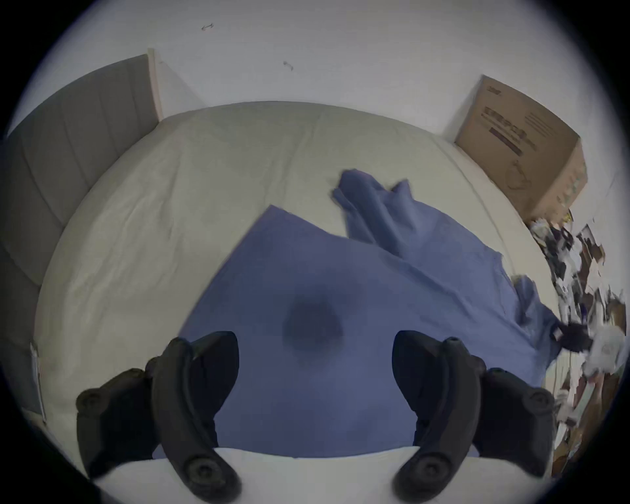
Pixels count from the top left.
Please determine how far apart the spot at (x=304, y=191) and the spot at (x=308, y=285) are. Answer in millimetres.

144

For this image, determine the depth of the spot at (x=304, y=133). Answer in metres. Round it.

0.38

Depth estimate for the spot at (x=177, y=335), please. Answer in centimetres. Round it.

13

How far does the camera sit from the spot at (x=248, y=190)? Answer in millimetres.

240

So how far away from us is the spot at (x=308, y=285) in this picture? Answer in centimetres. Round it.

17

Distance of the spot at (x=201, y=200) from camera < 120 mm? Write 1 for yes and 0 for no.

0

